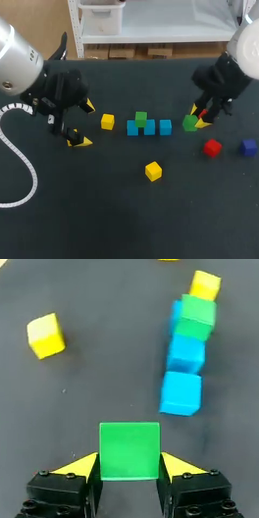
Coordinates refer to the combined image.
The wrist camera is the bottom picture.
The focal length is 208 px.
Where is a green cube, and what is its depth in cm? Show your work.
Position in the image: (128, 449)
Endpoints: (99, 451), (160, 451)
Span in the image = 160 - 99 = 61 px
Physical span ≈ 3.0 cm
Depth = focal length · physical span / span in the image = 208 · 3.0 / 61 = 10.2 cm
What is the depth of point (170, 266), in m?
0.289
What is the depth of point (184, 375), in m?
0.174
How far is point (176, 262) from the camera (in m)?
0.295
